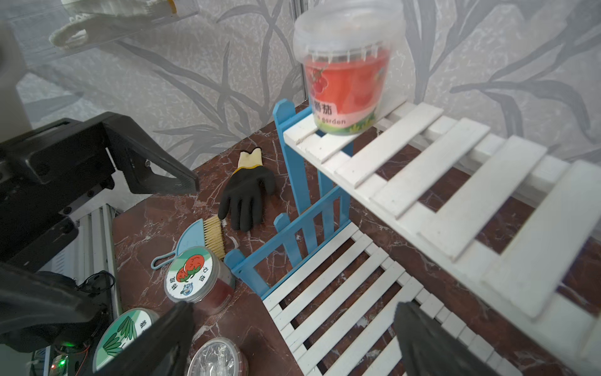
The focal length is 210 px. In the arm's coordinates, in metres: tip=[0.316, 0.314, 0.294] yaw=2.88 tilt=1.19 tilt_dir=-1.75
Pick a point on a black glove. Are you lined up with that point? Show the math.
Black glove: at (246, 195)
Spot straight below the gripper: (329, 364)
Error right in the image ≈ -0.160 m
Error up in the image ≈ 0.287 m
Image right, in the arm's axes = (cos(yaw), sin(yaw)) = (cos(2.88), sin(2.88)) = (-0.966, 0.259)
Image up, in the arm's axes = (-sin(yaw), cos(yaw)) = (-0.259, -0.966)
Move = error right × image right + error up × image up = -0.160 × (-0.966, 0.259) + 0.287 × (-0.259, -0.966) = (0.080, -0.319) m
Target = tip + move = (0.316, 0.314) + (0.080, -0.319) = (0.396, -0.005) m
Length of the move = √(0.080² + (-0.319)²) = 0.329 m
Lined up (within 0.02 m)? 0.329 ≥ 0.02, so no
